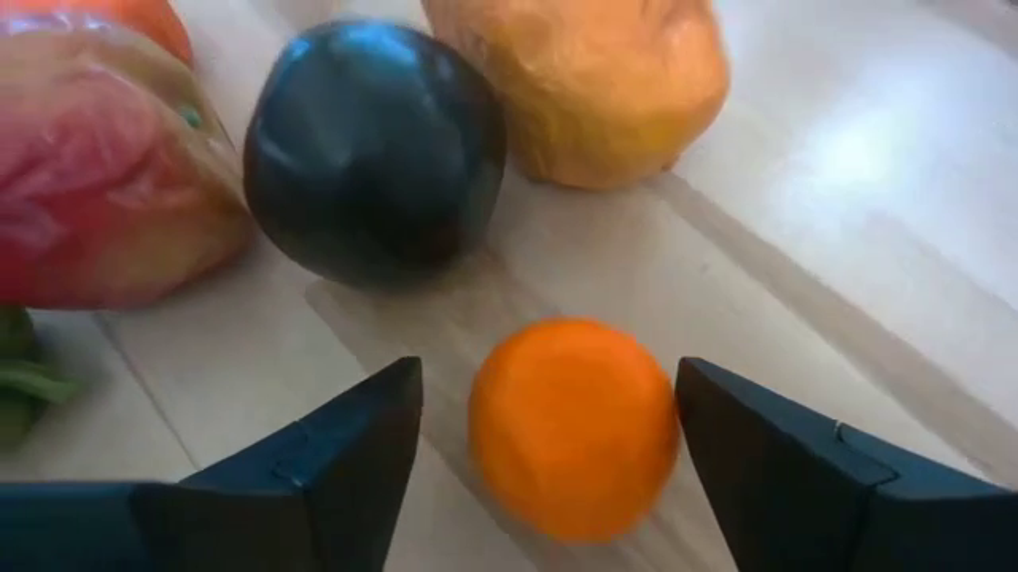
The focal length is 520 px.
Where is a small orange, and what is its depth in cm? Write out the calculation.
Location: (573, 426)
Opposite edges: (468, 430), (679, 430)
Apparent size = 679 - 468 = 211 px
Actual size ~ 4.2 cm
Distance = focal length * actual size / apparent size = 520 * 4.2 / 211 = 10.4 cm
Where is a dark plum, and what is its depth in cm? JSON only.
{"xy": [374, 151], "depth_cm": 9.2}
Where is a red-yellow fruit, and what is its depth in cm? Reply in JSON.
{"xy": [104, 175], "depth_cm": 9.2}
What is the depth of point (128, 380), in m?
0.12
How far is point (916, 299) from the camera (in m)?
0.13
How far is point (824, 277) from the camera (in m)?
0.13
